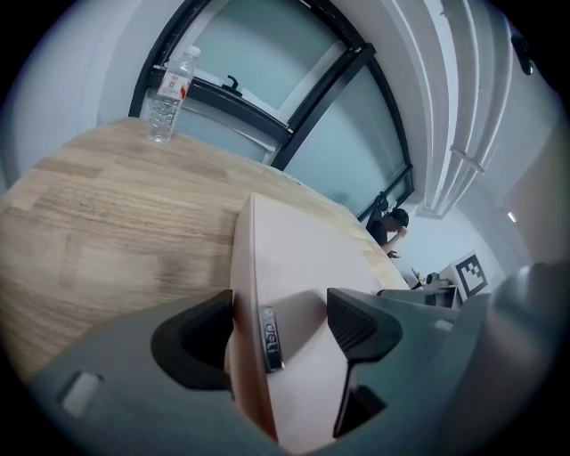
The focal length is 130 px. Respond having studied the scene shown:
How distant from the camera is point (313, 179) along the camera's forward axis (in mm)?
1177

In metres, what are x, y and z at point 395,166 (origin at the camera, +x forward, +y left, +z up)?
(1.463, -1.532, 0.815)

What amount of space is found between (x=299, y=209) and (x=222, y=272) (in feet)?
0.97

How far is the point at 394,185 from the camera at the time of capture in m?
1.62

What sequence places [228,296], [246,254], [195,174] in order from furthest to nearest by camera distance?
[195,174]
[246,254]
[228,296]

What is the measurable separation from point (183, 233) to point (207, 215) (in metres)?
0.05

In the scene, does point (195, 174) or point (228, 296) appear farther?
point (195, 174)

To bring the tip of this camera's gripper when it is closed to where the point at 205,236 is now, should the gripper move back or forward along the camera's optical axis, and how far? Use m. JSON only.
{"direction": "forward", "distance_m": 0.040}

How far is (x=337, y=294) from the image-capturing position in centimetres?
7.9

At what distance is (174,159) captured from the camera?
0.689 feet

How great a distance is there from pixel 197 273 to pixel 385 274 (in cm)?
62.6

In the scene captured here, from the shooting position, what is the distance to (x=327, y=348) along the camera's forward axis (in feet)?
0.24

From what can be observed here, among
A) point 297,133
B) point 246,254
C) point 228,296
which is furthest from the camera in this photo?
point 297,133

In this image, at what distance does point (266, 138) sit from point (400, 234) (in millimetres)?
1327

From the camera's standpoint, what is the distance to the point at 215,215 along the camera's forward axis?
183 mm

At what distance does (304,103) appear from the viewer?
666 millimetres

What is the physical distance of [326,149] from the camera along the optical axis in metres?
0.98

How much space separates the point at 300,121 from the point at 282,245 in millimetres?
895

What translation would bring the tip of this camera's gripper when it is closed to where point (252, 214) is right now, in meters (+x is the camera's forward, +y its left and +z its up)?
(0.009, 0.037, 0.064)

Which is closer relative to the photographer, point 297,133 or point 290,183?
point 290,183

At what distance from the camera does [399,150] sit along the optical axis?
4.091 feet

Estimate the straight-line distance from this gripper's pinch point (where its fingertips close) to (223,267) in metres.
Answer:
0.08

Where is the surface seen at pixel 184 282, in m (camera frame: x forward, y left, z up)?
(0.101, 0.091, -0.052)

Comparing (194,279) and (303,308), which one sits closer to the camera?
(303,308)

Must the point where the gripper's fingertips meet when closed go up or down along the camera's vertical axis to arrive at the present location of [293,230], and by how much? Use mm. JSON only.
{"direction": "up", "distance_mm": 49}

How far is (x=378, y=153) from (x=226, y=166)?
1.58m

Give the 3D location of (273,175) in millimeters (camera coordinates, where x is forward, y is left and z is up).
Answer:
(494, 42, 190)
